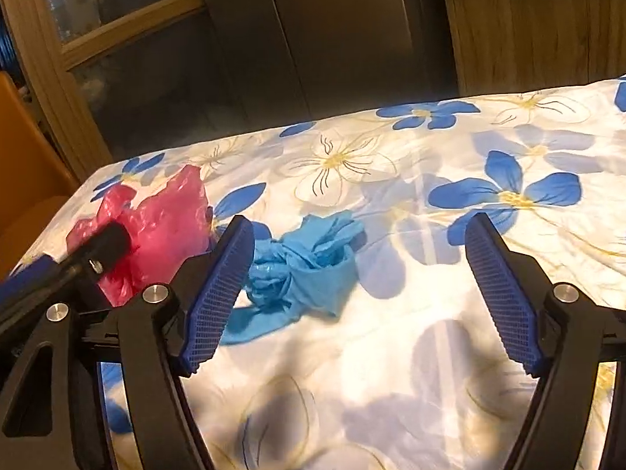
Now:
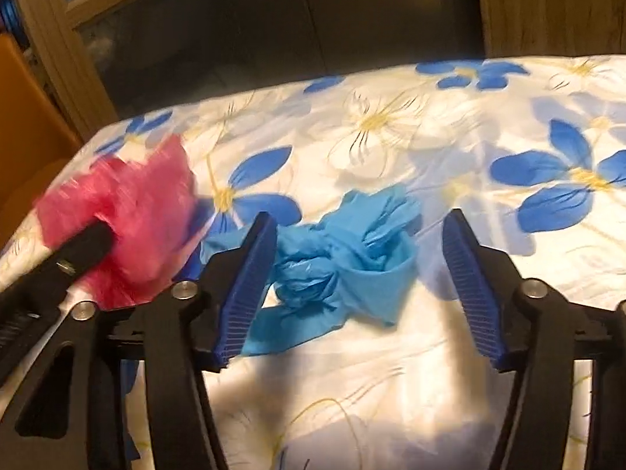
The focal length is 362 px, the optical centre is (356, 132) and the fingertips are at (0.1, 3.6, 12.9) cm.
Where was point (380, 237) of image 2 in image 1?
[326, 249]
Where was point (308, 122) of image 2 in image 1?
[281, 162]
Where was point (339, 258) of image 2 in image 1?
[291, 263]
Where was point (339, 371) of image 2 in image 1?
[294, 353]
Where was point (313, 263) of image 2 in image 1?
[271, 266]
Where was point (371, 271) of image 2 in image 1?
[314, 271]
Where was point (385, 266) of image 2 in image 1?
[329, 271]
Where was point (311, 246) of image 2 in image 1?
[271, 253]
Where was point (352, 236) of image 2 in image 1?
[303, 247]
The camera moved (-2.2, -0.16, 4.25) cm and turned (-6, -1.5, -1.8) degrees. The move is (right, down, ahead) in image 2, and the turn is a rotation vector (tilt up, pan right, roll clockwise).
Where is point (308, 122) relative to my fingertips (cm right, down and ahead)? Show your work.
In image 1: (281, 162)
Lens distortion: too large to triangulate
Depth: about 27.2 cm
Right of the camera = (x - centre x) * depth / focal length = (308 - 356) * 27.2 / 362 = -3.6 cm
Down from the camera = (y - centre y) * depth / focal length = (122 - 132) * 27.2 / 362 = -0.8 cm
From the fingertips = (right, down, depth) - fingertips = (-3.6, -0.8, 27.2) - (0.1, 3.6, 12.9) = (-3.7, -4.4, 14.3) cm
Would closing now pinch that exact spot? no
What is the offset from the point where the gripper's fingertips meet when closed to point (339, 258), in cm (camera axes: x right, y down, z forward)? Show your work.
In image 1: (291, 263)
Lens distortion: too large to triangulate
Depth: about 12.4 cm
Right of the camera: about -0.6 cm
Down from the camera: about 4.5 cm
From the fingertips = (right, down, depth) - fingertips = (-0.6, 4.5, 12.4) - (0.1, 3.6, 12.9) = (-0.7, 0.9, -0.5) cm
Would closing now pinch that exact spot? yes
